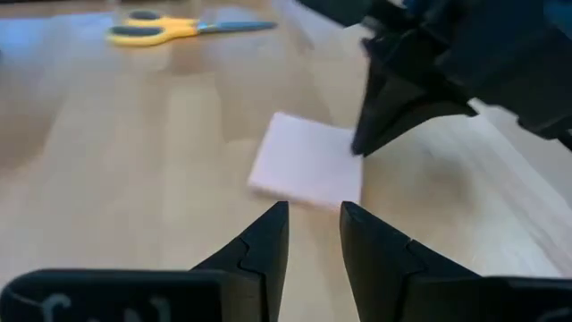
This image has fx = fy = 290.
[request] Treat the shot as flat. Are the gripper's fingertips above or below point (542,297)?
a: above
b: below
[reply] a
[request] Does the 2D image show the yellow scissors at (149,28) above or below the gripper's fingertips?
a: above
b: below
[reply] a
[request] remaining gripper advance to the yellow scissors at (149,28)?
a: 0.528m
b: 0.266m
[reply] b
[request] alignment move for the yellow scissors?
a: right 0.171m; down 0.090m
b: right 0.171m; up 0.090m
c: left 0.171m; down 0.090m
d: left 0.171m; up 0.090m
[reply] d
